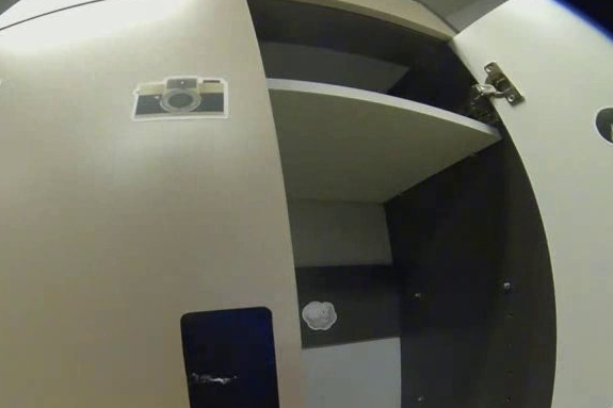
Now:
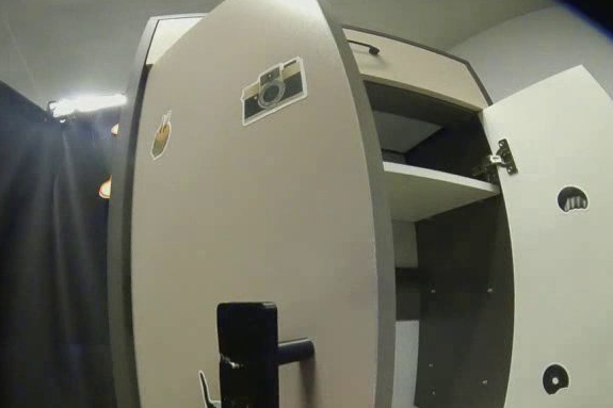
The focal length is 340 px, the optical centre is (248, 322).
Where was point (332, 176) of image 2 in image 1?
moved
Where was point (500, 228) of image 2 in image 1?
[513, 187]
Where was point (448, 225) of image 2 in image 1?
[426, 203]
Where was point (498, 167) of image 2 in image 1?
[493, 99]
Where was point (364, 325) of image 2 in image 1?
moved
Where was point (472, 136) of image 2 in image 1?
[447, 72]
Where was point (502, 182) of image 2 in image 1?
[504, 119]
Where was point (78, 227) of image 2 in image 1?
out of view
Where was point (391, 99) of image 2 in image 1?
[322, 24]
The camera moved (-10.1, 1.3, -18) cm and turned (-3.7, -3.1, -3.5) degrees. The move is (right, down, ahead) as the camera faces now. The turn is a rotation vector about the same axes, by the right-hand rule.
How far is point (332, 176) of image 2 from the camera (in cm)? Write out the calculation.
Match in image 1: it moved, so can't triangulate
Estimated depth ≈ 11.6 cm
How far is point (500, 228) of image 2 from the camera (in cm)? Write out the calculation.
Match in image 1: (513, 187)
Lens distortion: too large to triangulate
Estimated depth ≈ 37.7 cm
